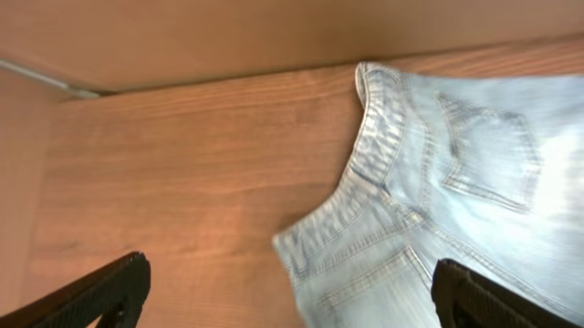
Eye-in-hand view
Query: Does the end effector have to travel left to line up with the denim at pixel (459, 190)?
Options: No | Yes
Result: No
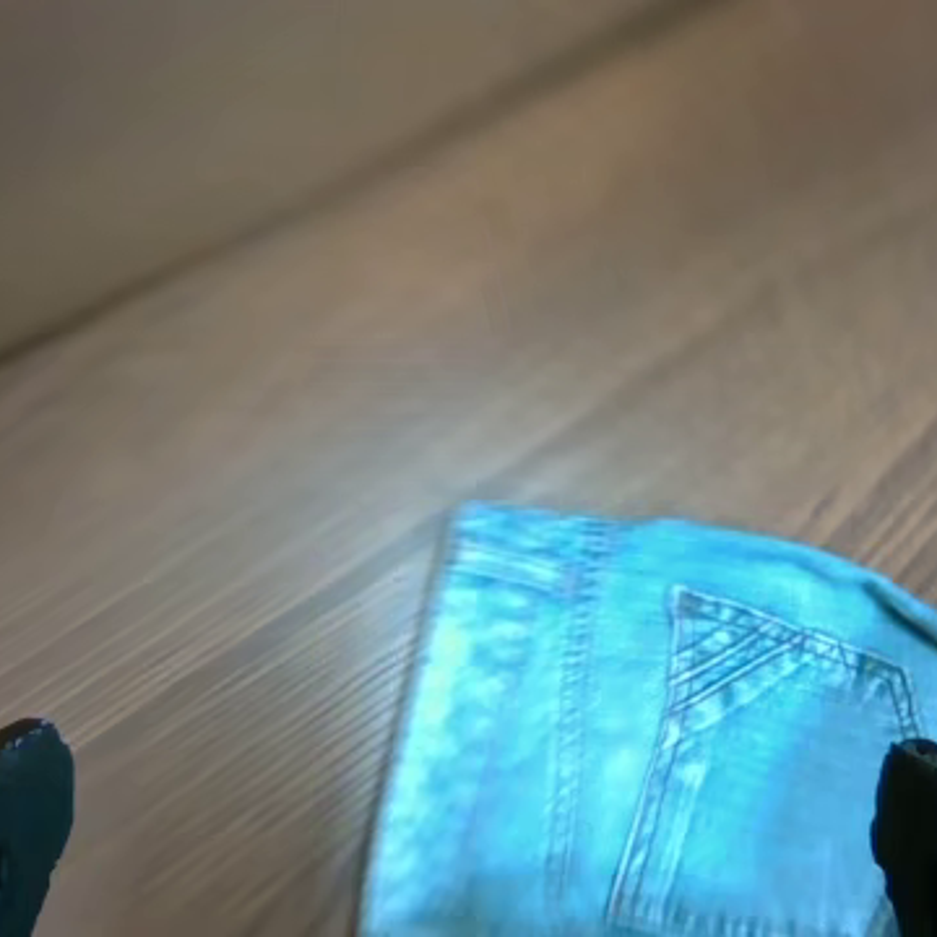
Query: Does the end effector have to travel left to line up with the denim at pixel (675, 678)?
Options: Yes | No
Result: No
